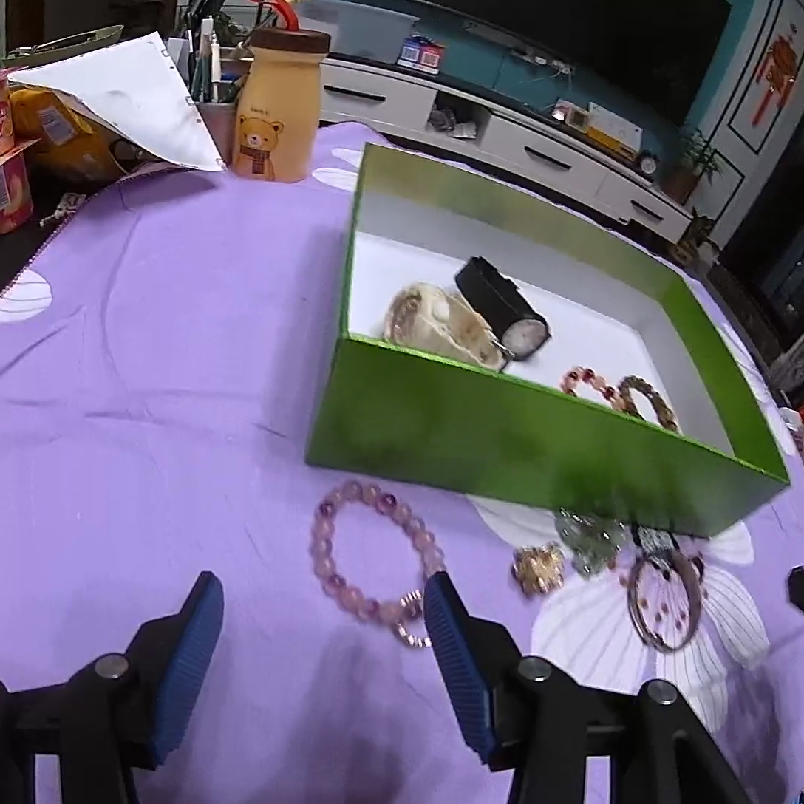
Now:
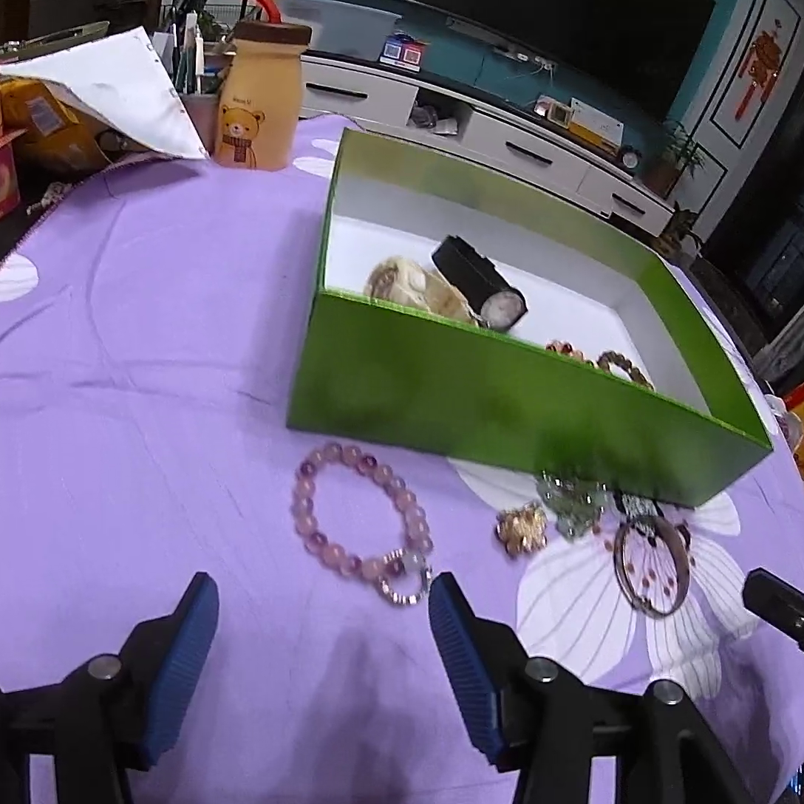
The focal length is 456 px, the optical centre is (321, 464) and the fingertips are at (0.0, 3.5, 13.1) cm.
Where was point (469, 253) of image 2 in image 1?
[492, 276]
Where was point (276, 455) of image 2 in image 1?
[294, 493]
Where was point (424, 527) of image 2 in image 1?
[442, 568]
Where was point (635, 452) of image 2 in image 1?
[653, 485]
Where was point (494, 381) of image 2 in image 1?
[514, 421]
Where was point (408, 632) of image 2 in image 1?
[422, 673]
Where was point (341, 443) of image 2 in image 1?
[360, 481]
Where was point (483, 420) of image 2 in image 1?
[503, 458]
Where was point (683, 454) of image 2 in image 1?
[701, 485]
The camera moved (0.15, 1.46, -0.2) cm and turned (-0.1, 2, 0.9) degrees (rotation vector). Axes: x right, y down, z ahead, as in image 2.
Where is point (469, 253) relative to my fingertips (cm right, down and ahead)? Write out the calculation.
Same point in image 1: (492, 276)
Lens distortion: too large to triangulate
Estimated depth ≈ 27.0 cm
Right of the camera ≈ 9.9 cm
Down from the camera ≈ -14.1 cm
From the fingertips = (right, down, depth) − fingertips = (9.9, -14.1, 27.0) − (0.0, 3.5, 13.1) = (9.9, -17.6, 13.9) cm
Would the fingertips close on that exact spot? no
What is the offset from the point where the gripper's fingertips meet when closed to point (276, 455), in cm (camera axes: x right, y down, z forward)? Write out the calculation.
Same point in image 1: (294, 493)
Lens distortion: small
With the camera's turn undone = (294, 493) rotated by (0.1, -2, -0.9) degrees = (278, 493)
Parallax in y = 493 − 455 = 38 px
Pixels from centre = 493 − 464 = 29 px
Depth = (focal length × move down − pixels from centre × move ahead) ÷ parallax = (456 × 1.46 − 29 × (-0.2)) ÷ 38 = (665.76 − (-5.8)) ÷ 38 = 671.56 ÷ 38 = 17.7 cm
Right of the camera = (x − centre x) × depth ÷ focal length = (276 − 321) × 17.7 ÷ 456 = -1.7 cm
Down from the camera = (y − centre y) × depth ÷ focal length = (455 − 464) × 17.7 ÷ 456 = -0.3 cm
From the fingertips = (right, down, depth) − fingertips = (-1.7, -0.3, 17.7) − (0.0, 3.5, 13.1) = (-1.7, -3.8, 4.6) cm
Would the fingertips close on that exact spot? no
